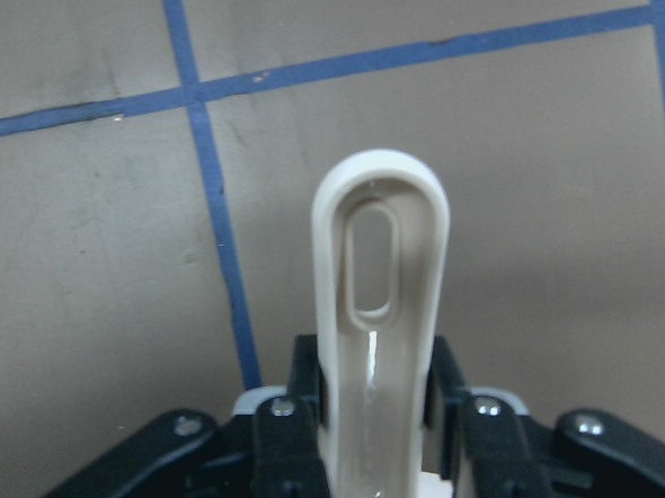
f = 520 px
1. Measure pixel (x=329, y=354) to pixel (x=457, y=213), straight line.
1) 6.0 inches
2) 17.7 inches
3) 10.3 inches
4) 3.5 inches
1
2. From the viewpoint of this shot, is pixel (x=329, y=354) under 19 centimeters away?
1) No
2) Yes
2
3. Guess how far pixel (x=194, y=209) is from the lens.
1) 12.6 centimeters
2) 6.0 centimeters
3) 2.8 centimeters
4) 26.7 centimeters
4
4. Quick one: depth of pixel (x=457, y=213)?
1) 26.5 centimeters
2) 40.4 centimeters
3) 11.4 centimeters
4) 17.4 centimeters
1
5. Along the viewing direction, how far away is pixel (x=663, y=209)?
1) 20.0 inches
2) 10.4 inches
2
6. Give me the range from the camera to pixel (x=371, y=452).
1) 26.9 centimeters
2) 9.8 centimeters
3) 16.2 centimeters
3
